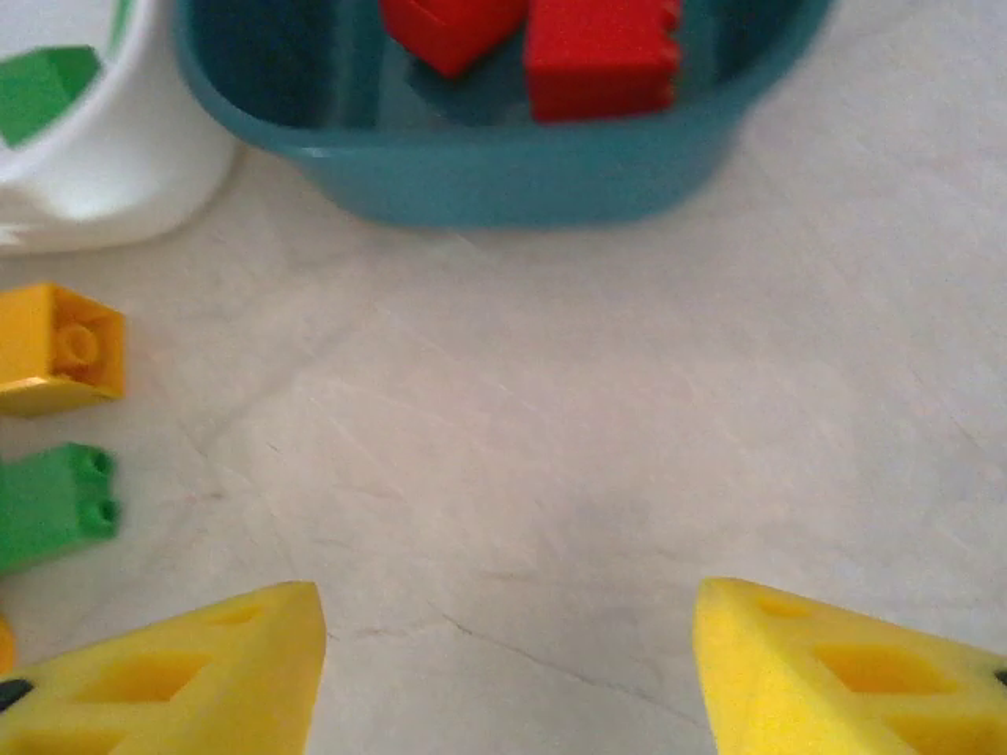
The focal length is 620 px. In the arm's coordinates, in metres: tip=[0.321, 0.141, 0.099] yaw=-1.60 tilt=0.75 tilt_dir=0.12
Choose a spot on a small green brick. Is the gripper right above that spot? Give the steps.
Small green brick: at (57, 504)
Going straight down, the gripper lands at: (547, 586)
Offset right in the image ≈ -0.148 m
Offset up in the image ≈ 0.024 m
Image right, in the arm's axes = (cos(yaw), sin(yaw)) = (cos(-1.60), sin(-1.60)) = (-0.029, -1.000)
Image up, in the arm's axes = (-sin(yaw), cos(yaw)) = (1.000, -0.029)
Move = offset right × image right + offset up × image up = -0.148 × (-0.029, -1.000) + 0.024 × (1.000, -0.029) = (0.028, 0.147) m
New position = tip + move = (0.321, 0.141) + (0.028, 0.147) = (0.349, 0.288) m
Distance to move = √(0.028² + 0.147²) = 0.150 m
Lined up (within 0.02 m)? 0.150 ≥ 0.02, so no
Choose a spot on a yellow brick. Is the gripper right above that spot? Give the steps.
Yellow brick: at (60, 338)
Going straight down, the gripper lands at: (547, 586)
Offset right in the image ≈ -0.147 m
Offset up in the image ≈ 0.074 m
Image right, in the arm's axes = (cos(yaw), sin(yaw)) = (cos(-1.60), sin(-1.60)) = (-0.029, -1.000)
Image up, in the arm's axes = (-sin(yaw), cos(yaw)) = (1.000, -0.029)
Move = offset right × image right + offset up × image up = -0.147 × (-0.029, -1.000) + 0.074 × (1.000, -0.029) = (0.078, 0.145) m
New position = tip + move = (0.321, 0.141) + (0.078, 0.145) = (0.399, 0.286) m
Distance to move = √(0.078² + 0.145²) = 0.165 m
Lined up (within 0.02 m)? 0.165 ≥ 0.02, so no
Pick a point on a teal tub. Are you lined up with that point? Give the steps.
Teal tub: at (306, 77)
Going straight down, the gripper lands at: (547, 586)
Offset right in the image ≈ -0.076 m
Offset up in the image ≈ 0.165 m
Image right, in the arm's axes = (cos(yaw), sin(yaw)) = (cos(-1.60), sin(-1.60)) = (-0.029, -1.000)
Image up, in the arm's axes = (-sin(yaw), cos(yaw)) = (1.000, -0.029)
Move = offset right × image right + offset up × image up = -0.076 × (-0.029, -1.000) + 0.165 × (1.000, -0.029) = (0.167, 0.071) m
New position = tip + move = (0.321, 0.141) + (0.167, 0.071) = (0.488, 0.212) m
Distance to move = √(0.167² + 0.071²) = 0.181 m
Lined up (within 0.02 m)? 0.181 ≥ 0.02, so no
